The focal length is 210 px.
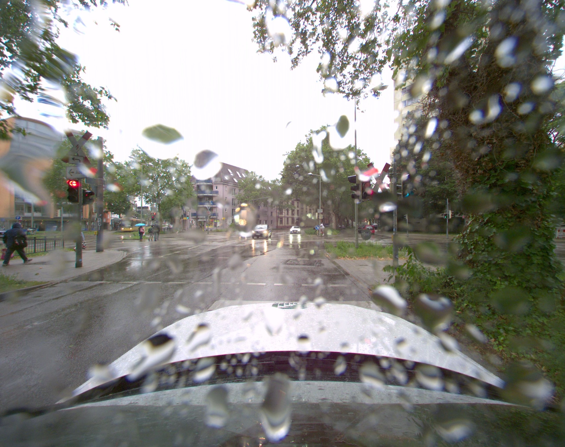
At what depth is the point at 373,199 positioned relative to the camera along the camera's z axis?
7015 mm

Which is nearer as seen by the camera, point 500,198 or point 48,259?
point 48,259

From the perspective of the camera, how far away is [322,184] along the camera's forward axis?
36742mm

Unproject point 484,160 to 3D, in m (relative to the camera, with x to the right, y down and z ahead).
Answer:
(23.02, -7.07, 24.57)

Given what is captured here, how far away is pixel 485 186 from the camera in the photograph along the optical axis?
2368 centimetres

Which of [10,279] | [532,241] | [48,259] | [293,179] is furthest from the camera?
[293,179]

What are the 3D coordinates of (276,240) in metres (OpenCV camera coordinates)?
(-0.93, 1.59, 18.98)

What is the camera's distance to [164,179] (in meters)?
38.4

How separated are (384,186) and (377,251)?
4151 millimetres

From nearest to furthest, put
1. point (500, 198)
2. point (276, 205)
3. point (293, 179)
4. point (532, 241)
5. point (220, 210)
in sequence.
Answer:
point (532, 241)
point (500, 198)
point (293, 179)
point (220, 210)
point (276, 205)

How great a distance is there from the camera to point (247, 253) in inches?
1183

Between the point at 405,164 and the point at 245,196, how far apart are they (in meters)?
49.7

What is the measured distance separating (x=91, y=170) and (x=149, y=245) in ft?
44.3

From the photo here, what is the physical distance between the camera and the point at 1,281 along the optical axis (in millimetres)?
5200

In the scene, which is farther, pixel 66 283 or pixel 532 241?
pixel 532 241

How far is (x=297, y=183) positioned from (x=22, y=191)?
2219 inches

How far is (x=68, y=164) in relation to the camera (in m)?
7.64

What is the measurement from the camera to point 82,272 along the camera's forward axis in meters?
6.93

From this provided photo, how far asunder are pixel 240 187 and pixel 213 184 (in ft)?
22.2

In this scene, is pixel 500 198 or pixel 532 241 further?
pixel 500 198

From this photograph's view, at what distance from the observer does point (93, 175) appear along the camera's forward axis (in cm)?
785

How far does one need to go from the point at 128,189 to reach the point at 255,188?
90.4 ft

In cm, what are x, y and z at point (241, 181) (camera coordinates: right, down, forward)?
(-1199, -1078, 5617)
